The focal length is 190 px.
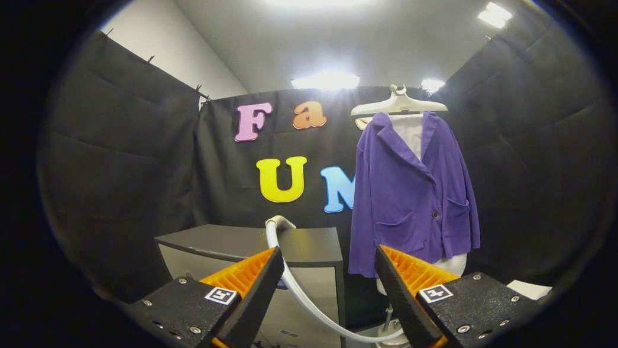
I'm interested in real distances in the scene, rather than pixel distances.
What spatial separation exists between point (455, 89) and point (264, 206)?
1542 millimetres

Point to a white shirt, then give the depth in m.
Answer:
[413, 130], 0.563 m

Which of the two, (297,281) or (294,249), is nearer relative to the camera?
(297,281)

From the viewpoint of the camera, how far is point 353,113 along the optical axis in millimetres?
643

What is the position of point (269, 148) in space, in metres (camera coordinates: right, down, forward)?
(-0.259, -0.185, 1.232)

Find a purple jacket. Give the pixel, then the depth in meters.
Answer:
(411, 195), 0.510 meters

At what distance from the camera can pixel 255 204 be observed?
113.4 cm

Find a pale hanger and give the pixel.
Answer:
[397, 105]

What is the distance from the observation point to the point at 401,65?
2349 millimetres

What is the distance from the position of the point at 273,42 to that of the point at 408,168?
8.035 feet

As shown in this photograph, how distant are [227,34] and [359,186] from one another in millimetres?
2432

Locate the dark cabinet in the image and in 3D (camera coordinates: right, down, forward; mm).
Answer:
(310,247), at (1, 204, 441)

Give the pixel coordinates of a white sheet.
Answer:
(528, 288)

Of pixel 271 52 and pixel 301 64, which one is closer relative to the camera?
pixel 271 52

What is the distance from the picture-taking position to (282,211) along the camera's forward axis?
1126 mm

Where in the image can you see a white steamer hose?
(306, 302)

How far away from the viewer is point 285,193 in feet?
3.788

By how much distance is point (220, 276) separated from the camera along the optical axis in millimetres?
94

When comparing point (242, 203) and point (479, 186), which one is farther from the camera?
point (242, 203)

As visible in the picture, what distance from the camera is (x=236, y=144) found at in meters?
1.224

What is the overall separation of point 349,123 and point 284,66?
203.1 centimetres

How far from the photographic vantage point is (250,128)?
4.122 feet

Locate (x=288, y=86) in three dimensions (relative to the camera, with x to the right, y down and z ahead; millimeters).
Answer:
(-398, -1769, 3089)
